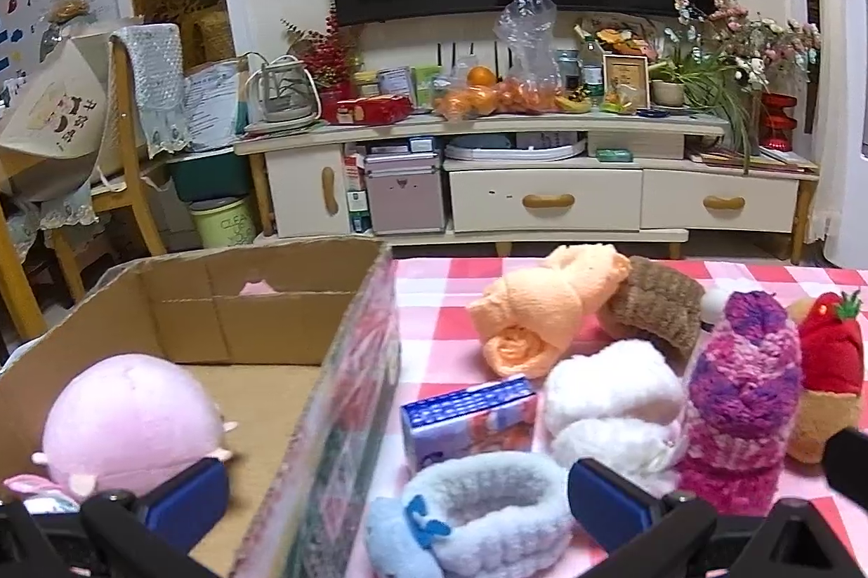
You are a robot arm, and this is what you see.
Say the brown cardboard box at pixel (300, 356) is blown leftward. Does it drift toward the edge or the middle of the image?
The edge
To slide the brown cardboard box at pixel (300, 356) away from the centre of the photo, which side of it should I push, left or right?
Right
